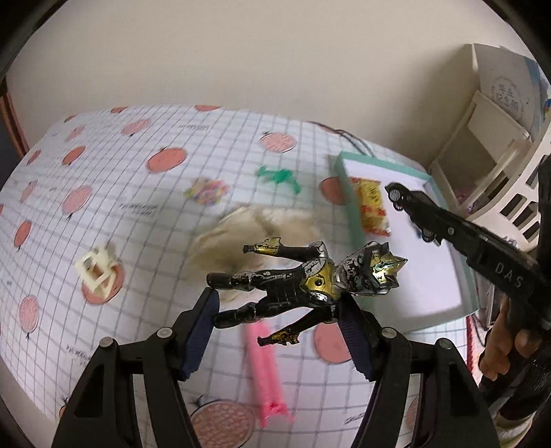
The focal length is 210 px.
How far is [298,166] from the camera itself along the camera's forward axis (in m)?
0.336

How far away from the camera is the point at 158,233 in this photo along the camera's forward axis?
23.7 cm

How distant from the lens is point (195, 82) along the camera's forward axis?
1.357 feet

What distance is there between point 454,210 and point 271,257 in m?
0.474

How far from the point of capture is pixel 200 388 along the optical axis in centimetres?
15.9

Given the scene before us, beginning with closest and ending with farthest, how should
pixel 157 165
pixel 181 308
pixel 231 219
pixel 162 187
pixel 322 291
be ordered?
pixel 322 291, pixel 181 308, pixel 231 219, pixel 162 187, pixel 157 165

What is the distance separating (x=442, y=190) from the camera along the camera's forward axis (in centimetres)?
42.9

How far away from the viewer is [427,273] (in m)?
0.263

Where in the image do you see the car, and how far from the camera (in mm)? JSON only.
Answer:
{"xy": [413, 210], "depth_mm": 142}

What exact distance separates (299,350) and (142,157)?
1.254 feet

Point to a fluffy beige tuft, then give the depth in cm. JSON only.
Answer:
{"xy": [248, 231], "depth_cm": 21.8}

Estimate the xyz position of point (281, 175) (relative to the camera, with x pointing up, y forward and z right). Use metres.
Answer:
(0.093, 0.310, 0.010)

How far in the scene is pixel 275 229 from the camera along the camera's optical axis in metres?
0.221

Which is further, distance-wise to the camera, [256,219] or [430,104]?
[430,104]

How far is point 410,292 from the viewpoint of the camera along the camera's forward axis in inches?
9.57

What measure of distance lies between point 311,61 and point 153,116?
1.264 feet

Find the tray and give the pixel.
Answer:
(468, 286)

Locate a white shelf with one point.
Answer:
(496, 137)

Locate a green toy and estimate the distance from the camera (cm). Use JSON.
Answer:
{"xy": [279, 175], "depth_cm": 31.1}

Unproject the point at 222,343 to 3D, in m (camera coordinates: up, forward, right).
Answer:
(-0.105, 0.188, -0.052)

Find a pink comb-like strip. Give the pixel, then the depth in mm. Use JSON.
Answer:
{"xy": [269, 372], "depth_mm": 167}

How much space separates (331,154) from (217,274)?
0.344 meters

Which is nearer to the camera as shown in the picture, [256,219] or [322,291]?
[322,291]
